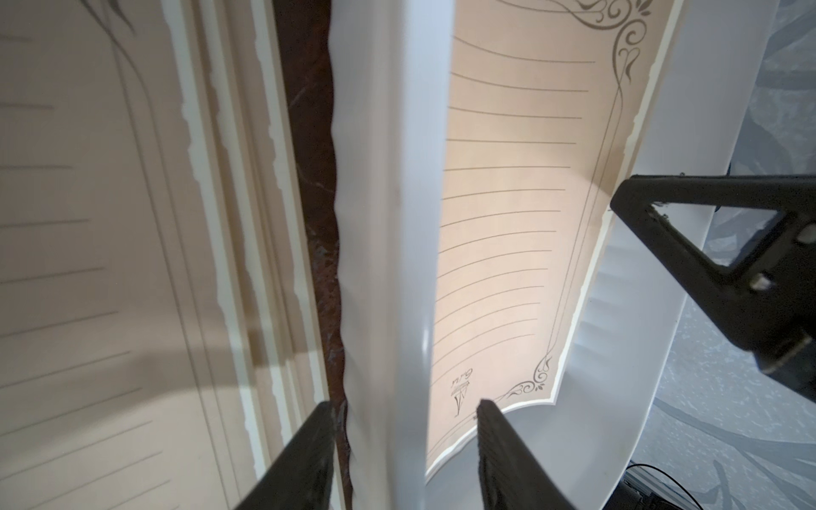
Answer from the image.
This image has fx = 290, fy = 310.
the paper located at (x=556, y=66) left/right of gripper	right
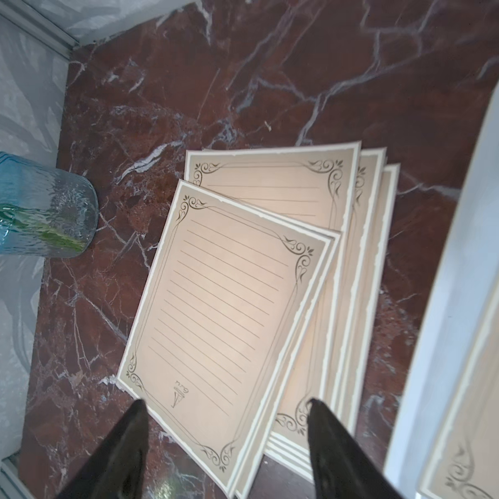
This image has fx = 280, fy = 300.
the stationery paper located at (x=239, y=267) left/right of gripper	right
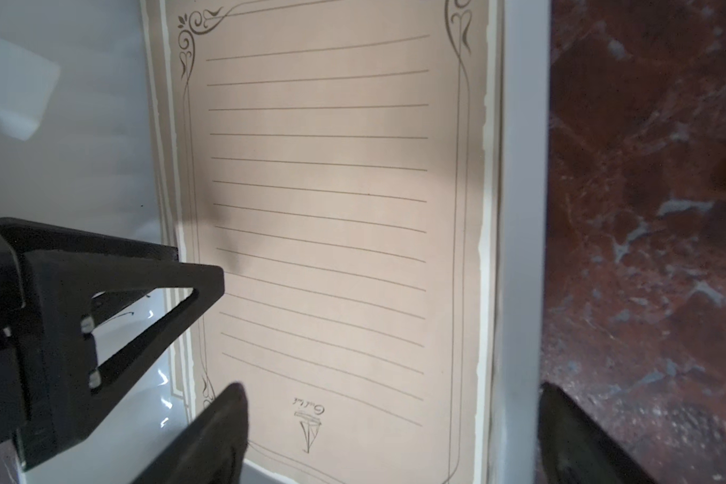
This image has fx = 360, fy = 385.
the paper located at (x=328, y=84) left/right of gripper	left
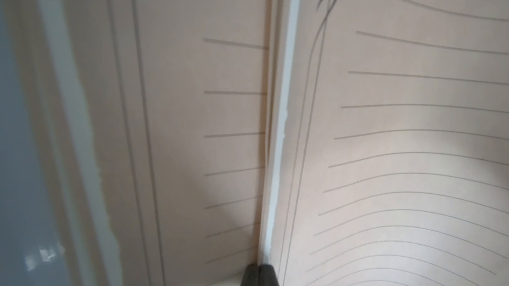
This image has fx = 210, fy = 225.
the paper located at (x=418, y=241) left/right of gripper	right
